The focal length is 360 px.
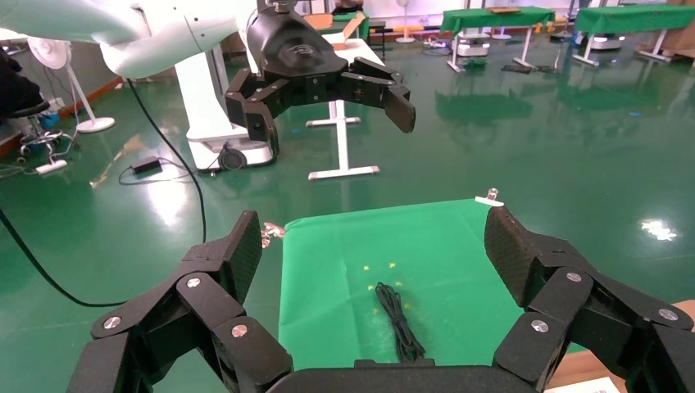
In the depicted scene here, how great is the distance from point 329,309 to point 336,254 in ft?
0.54

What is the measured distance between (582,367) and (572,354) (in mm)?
22

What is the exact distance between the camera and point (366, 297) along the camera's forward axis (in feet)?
2.44

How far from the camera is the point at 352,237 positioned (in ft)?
2.98

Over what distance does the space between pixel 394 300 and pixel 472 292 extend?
0.16m

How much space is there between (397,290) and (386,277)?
0.04 meters

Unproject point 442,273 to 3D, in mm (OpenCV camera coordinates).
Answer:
(206, 162, 790)

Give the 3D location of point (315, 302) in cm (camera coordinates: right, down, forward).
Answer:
(-7.0, 21.0, 73.5)

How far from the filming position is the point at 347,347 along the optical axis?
2.120 ft

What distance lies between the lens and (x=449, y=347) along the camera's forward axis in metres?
0.64

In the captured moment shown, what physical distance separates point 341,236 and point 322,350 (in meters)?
0.33

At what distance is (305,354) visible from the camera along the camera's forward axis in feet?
2.09

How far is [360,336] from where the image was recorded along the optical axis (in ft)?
2.18

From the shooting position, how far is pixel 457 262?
0.82 m

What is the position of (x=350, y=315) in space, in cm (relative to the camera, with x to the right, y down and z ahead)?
(0.1, 22.8, 70.6)

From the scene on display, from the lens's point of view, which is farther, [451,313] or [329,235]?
[329,235]

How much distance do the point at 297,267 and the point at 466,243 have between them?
16.16 inches

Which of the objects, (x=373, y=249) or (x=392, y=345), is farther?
(x=373, y=249)

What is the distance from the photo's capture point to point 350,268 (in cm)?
81.8

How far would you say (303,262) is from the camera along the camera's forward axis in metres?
0.84
